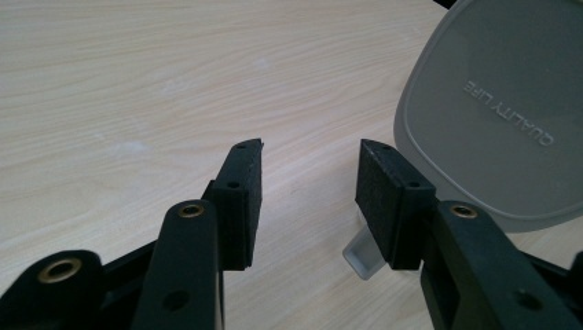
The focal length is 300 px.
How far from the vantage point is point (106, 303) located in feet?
0.20

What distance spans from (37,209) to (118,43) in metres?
0.20

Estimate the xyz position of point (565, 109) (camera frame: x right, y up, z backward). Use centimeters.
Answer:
(9.0, 1.8, -9.8)

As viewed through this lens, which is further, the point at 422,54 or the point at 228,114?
the point at 228,114

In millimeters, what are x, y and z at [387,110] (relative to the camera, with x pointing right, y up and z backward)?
(105, 60, -327)

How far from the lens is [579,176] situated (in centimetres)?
9.8

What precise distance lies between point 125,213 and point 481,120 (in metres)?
0.21

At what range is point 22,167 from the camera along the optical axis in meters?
0.21

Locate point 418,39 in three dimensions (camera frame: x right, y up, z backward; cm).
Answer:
(19.4, 19.3, -45.4)

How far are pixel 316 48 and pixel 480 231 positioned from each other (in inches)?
13.97

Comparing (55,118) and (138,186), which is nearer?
(138,186)

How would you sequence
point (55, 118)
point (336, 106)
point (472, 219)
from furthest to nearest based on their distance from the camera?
point (336, 106) → point (55, 118) → point (472, 219)

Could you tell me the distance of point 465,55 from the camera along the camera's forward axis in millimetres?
113

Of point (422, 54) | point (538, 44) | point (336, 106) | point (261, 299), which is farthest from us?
point (336, 106)

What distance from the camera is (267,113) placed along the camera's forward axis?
0.946ft

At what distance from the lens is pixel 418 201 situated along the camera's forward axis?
0.259 feet

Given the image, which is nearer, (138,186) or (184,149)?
(138,186)

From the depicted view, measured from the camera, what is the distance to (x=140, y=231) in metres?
0.20

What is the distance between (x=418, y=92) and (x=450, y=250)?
0.263 ft

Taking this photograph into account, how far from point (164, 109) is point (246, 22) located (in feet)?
0.63

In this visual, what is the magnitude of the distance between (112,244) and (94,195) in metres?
0.04

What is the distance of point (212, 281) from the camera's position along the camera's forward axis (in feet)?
0.18

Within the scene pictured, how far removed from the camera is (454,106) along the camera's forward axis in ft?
0.39
